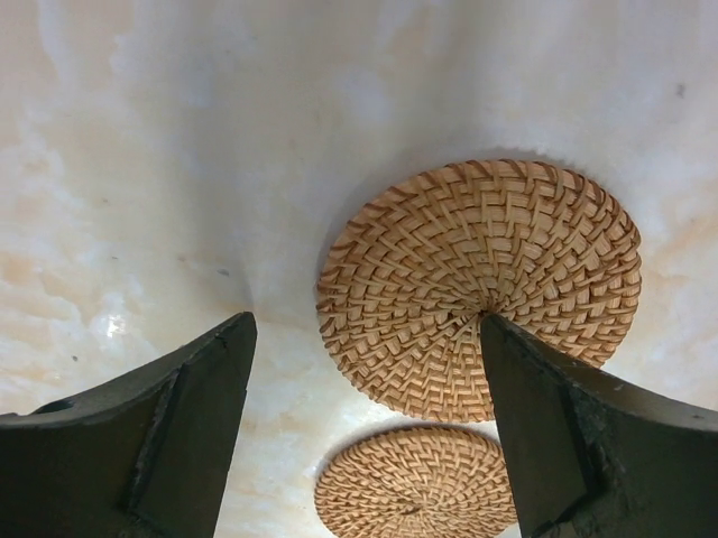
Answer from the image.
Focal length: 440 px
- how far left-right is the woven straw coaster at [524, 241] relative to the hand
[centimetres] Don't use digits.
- five centimetres to the right
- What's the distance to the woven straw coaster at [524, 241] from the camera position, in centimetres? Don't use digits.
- fourteen centimetres
